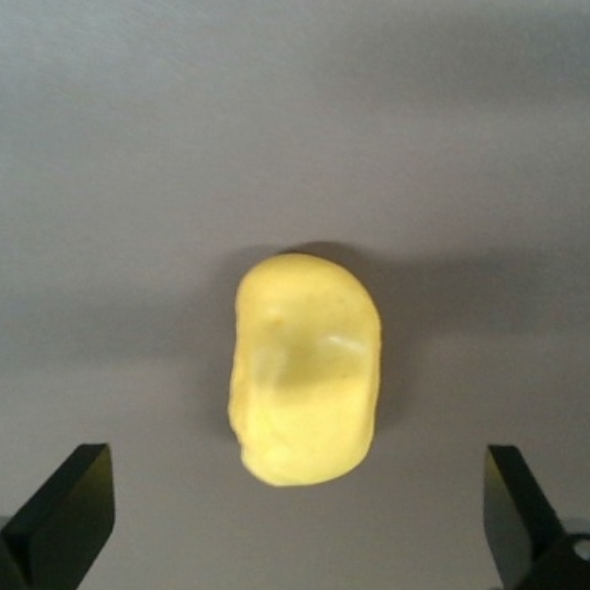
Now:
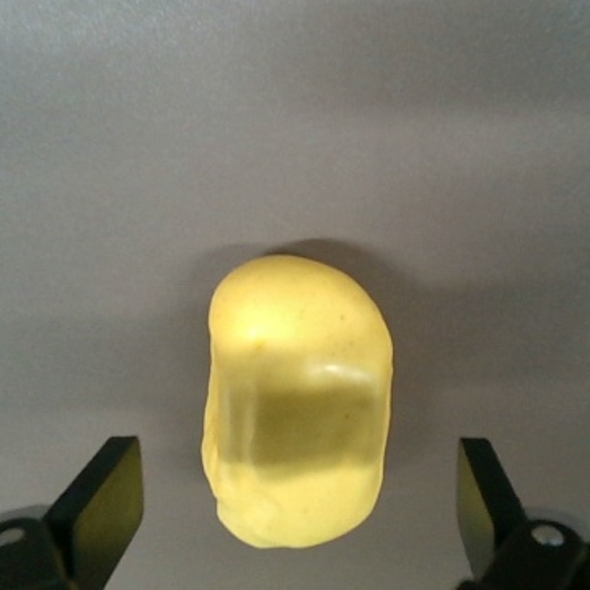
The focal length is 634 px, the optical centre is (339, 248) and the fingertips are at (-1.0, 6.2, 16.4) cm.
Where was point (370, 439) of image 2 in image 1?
[364, 394]
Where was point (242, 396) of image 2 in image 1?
[262, 363]
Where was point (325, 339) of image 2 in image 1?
[327, 317]
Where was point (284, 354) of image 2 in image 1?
[296, 329]
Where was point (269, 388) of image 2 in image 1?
[284, 356]
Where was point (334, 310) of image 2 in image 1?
[335, 296]
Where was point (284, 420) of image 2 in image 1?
[295, 381]
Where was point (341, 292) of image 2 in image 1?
[340, 282]
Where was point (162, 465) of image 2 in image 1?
[191, 417]
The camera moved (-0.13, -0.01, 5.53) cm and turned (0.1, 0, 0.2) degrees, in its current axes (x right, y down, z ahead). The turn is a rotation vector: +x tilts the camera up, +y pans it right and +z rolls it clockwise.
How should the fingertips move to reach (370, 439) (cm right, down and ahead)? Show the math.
In image 1: (364, 394)
Lens distortion: small
Corrected for the turn = (364, 394) rotated by (-0.1, 0, -0.2) degrees = (365, 395)
Parallax in y = 395 - 439 = -44 px
Pixels from centre = 395 - 248 = 147 px
Depth = (focal length * move down - pixels from centre * move ahead) / parallax = (634 * (-0.01) - 147 * 5.53) / (-44) = (-6.34 - 812.91) / (-44) = -819.25 / (-44) = 18.6 cm
Right of the camera = (x - centre x) * depth / focal length = (370 - 339) * 18.6 / 634 = 0.9 cm
Down from the camera = (y - centre y) * depth / focal length = (439 - 248) * 18.6 / 634 = 5.6 cm
Offset = (right, down, depth) - fingertips = (0.9, 5.6, 18.6) - (-1.0, 6.2, 16.4) = (1.9, -0.6, 2.2) cm
Would closing now pinch that exact spot? no
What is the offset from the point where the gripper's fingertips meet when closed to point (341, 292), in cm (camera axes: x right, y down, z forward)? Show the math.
In image 1: (340, 282)
Lens distortion: small
Corrected for the turn = (340, 282) rotated by (-0.1, 0, -0.2) degrees = (340, 283)
Parallax in y = 283 - 292 = -9 px, too small to triangulate
Depth ≈ 17.8 cm
Right of the camera = (x - centre x) * depth / focal length = (341 - 339) * 17.8 / 634 = 0.1 cm
Down from the camera = (y - centre y) * depth / focal length = (292 - 248) * 17.8 / 634 = 1.2 cm
Offset = (right, down, depth) - fingertips = (0.1, 1.2, 17.8) - (-1.0, 6.2, 16.4) = (1.1, -5.0, 1.4) cm
Would closing now pinch that exact spot? no
